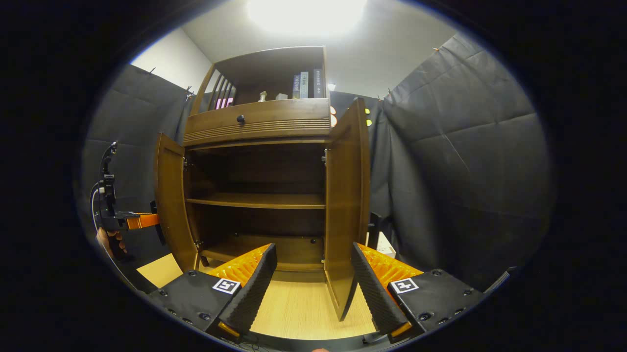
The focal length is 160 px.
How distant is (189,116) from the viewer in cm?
42.4

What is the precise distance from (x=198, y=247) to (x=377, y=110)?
5.675 ft

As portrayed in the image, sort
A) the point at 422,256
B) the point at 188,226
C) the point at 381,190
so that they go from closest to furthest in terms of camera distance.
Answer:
the point at 188,226 → the point at 422,256 → the point at 381,190

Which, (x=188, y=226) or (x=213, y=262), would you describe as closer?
(x=188, y=226)

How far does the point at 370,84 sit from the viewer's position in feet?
4.423

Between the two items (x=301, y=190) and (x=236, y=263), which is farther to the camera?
(x=301, y=190)

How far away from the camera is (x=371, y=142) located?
1246 mm

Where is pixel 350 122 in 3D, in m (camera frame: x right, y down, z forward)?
(0.052, -0.094, 0.210)

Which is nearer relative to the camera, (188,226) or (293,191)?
(188,226)

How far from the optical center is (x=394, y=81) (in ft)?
4.253

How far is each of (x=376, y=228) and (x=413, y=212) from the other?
85.1 centimetres

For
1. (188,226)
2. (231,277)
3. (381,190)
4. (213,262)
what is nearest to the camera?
(231,277)

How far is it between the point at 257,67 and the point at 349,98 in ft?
3.179

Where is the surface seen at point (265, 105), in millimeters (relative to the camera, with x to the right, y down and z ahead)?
(-161, -273, 443)

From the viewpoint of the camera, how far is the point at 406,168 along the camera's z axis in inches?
37.80

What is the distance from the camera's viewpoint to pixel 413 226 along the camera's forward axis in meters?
0.834

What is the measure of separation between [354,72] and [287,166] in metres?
1.539

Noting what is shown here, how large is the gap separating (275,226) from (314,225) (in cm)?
21.5

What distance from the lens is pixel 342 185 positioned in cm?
28.2

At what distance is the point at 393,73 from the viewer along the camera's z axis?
1288 millimetres

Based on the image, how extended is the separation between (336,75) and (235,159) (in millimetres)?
1501

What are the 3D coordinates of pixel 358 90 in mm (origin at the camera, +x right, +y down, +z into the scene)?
(467, -1077, 1372)

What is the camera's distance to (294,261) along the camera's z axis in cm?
54.4
